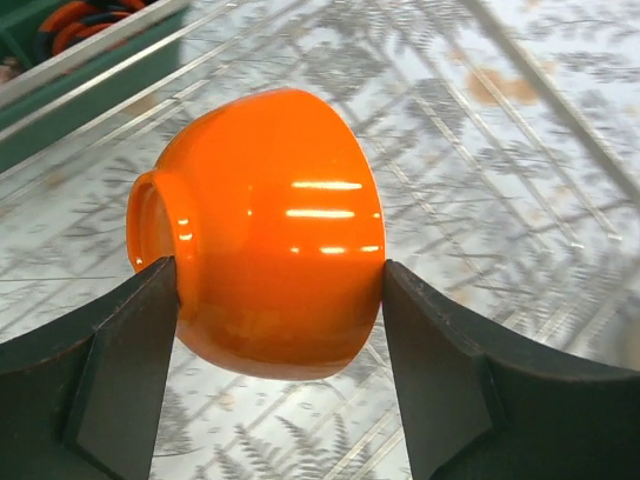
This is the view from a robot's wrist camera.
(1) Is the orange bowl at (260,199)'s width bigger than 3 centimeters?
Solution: yes
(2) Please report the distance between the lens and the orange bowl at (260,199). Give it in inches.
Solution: 5.3
